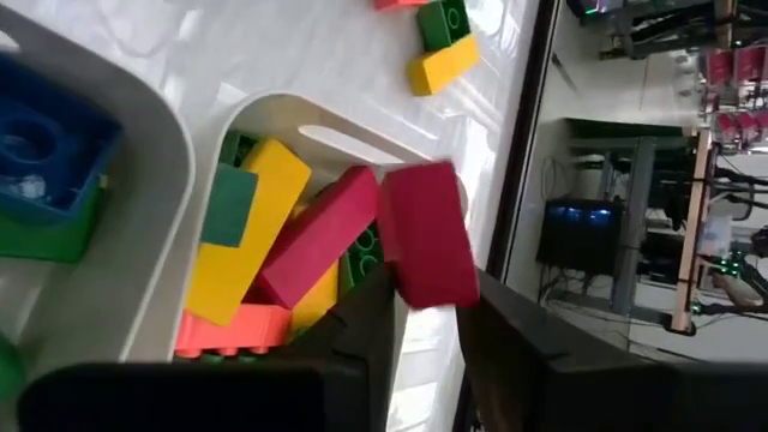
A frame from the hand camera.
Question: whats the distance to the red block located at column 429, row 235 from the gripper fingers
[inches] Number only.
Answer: 1.2

